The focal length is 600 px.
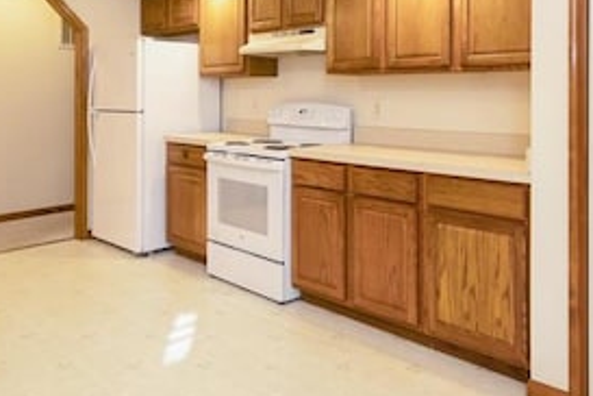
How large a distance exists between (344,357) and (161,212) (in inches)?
84.8

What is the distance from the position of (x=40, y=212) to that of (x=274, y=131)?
310 cm

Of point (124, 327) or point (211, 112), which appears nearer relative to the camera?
point (124, 327)

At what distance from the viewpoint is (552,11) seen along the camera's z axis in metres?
2.34

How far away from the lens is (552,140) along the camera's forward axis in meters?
2.43

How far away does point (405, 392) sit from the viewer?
2.68 metres

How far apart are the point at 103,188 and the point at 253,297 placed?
180 centimetres

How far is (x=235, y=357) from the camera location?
296 cm

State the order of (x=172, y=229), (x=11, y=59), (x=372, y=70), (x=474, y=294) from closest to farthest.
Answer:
1. (x=474, y=294)
2. (x=372, y=70)
3. (x=172, y=229)
4. (x=11, y=59)

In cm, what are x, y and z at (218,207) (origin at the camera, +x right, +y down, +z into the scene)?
(-52, 4, 404)

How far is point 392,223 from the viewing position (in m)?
3.12

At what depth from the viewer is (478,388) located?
273 centimetres

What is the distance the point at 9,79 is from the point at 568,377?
5.34 meters

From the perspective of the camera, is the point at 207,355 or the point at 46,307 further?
the point at 46,307

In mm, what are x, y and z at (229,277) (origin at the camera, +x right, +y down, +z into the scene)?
(-437, 481, 3995)

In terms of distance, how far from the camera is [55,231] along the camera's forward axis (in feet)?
17.8

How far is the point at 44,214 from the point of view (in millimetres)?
6156

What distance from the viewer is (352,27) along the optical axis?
11.2ft

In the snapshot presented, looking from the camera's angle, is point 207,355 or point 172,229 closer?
point 207,355

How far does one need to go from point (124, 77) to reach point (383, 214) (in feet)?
7.82

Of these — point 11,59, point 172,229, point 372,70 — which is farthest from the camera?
point 11,59

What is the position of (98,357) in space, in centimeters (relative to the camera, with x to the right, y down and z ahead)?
(-92, 72, 293)

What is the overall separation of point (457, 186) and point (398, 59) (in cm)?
83
